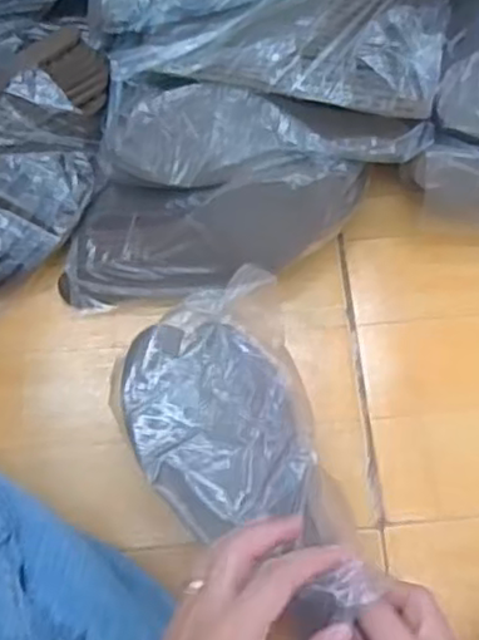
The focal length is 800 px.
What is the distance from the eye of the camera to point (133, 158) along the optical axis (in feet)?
2.08

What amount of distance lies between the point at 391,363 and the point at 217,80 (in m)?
0.27

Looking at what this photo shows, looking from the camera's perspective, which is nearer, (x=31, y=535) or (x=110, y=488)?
(x=31, y=535)

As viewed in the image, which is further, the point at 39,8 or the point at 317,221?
the point at 39,8

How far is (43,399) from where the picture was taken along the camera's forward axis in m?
0.67

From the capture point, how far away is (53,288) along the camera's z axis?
685 millimetres

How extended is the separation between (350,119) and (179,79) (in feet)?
0.46

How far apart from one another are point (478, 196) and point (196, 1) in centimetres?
27.5

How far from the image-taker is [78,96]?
0.67 m

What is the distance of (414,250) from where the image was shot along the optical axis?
70.3 cm

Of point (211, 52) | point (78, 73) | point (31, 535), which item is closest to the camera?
point (31, 535)

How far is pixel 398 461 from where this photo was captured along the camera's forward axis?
2.126ft

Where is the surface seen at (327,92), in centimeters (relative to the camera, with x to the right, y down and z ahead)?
(6.6, -16.9, 57.7)

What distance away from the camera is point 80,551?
21.52 inches

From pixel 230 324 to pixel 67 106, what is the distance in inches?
10.20

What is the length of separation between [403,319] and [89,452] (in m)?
0.28

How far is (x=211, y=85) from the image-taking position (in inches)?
23.93

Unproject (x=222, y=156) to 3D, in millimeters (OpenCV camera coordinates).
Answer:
(-14, -132, 630)

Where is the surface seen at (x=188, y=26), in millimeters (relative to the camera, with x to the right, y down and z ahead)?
(-40, -233, 612)

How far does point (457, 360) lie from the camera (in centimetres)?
66.9

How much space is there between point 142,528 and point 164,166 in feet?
0.96

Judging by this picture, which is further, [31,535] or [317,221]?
[317,221]

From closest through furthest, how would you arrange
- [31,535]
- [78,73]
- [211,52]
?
[31,535], [211,52], [78,73]
